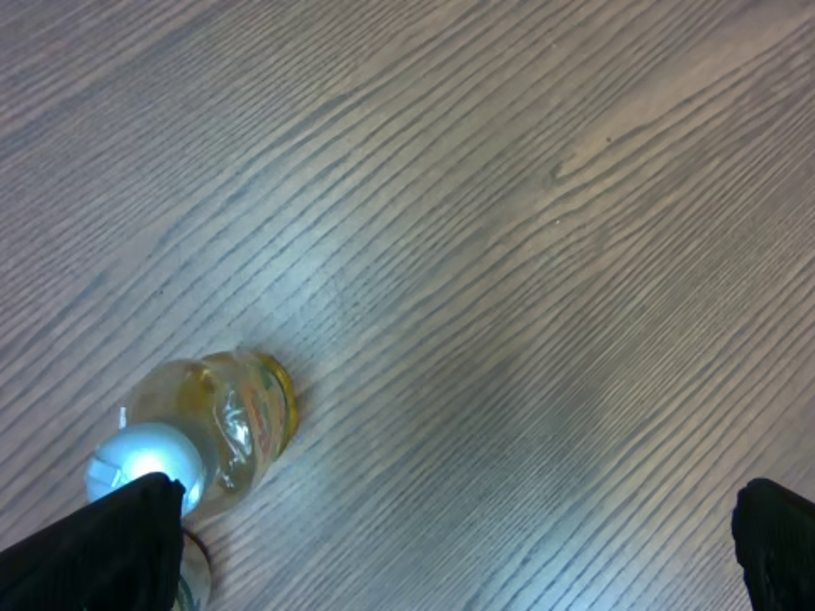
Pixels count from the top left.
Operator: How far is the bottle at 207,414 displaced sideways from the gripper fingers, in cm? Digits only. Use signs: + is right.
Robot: -9.1
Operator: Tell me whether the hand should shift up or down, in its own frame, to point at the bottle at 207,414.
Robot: down
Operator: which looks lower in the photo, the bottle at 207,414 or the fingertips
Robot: the fingertips
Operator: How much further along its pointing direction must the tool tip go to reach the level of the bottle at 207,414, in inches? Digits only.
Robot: 3.3
